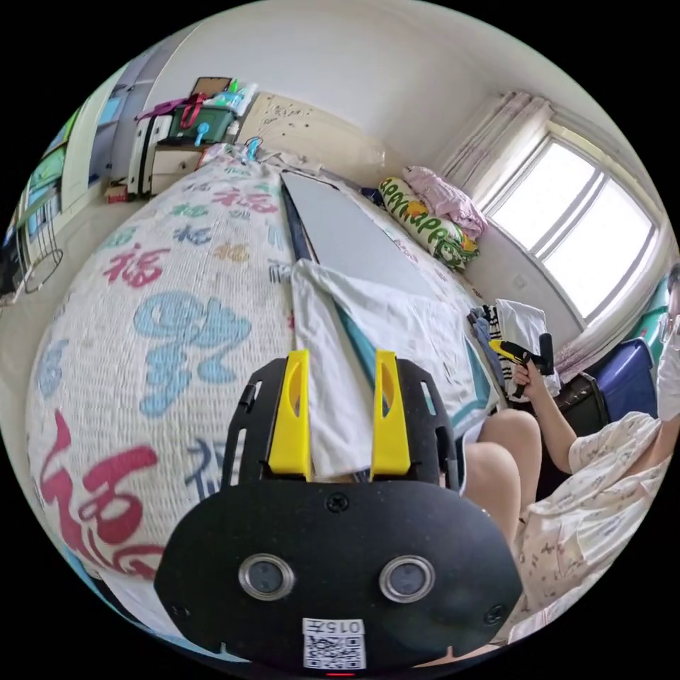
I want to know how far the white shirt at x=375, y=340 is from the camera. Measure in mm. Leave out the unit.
451
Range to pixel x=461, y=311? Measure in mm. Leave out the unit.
1035
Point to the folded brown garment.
Not in this picture
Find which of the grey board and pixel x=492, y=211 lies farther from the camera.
pixel x=492, y=211
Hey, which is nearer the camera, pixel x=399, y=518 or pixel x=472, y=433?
pixel x=399, y=518
